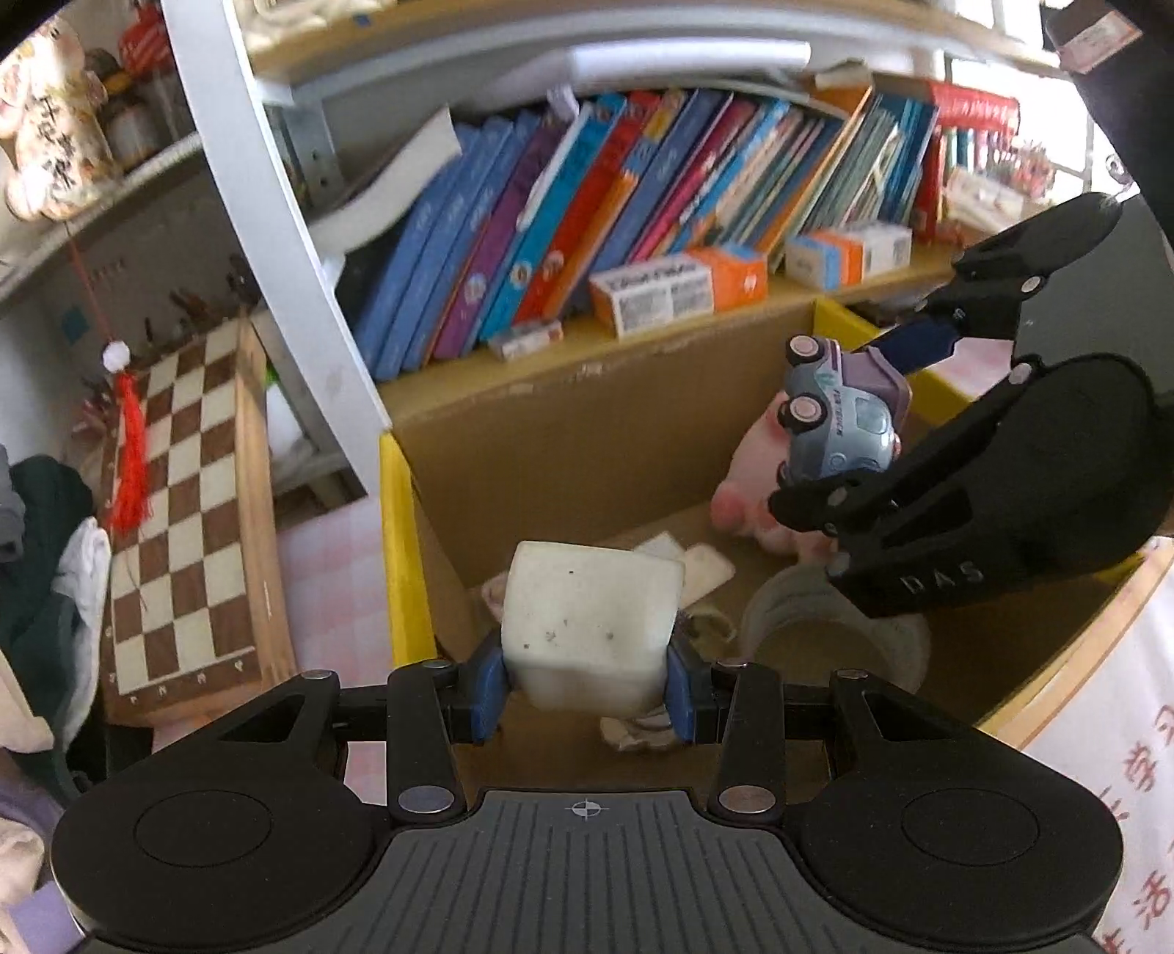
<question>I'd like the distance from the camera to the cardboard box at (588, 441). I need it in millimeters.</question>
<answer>271 millimeters</answer>
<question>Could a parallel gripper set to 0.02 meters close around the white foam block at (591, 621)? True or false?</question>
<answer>false</answer>
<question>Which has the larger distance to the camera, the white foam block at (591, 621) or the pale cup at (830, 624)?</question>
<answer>the pale cup</answer>
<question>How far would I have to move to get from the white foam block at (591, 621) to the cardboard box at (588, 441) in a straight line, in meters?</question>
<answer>0.147 meters</answer>
